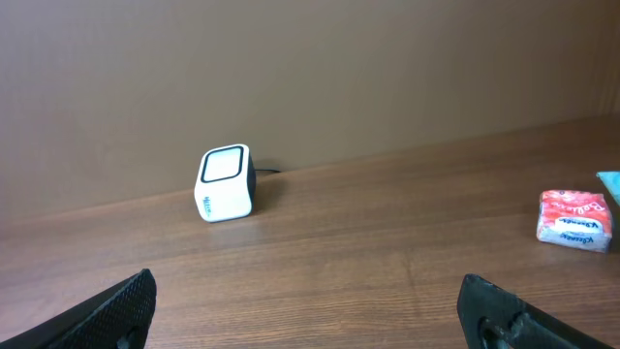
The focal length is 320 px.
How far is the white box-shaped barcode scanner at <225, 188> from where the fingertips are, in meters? 0.43 m away.
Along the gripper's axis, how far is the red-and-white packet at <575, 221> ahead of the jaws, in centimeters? About 20 cm.
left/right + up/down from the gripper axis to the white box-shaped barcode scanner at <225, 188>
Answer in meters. It's 0.13 m left and 0.16 m down.
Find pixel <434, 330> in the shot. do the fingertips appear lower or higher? In the shot, the fingertips appear higher than pixel <434, 330>.
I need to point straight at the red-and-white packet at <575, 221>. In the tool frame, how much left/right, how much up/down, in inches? Shift 11 in right and 4 in down.
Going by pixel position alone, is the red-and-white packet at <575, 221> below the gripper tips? No.
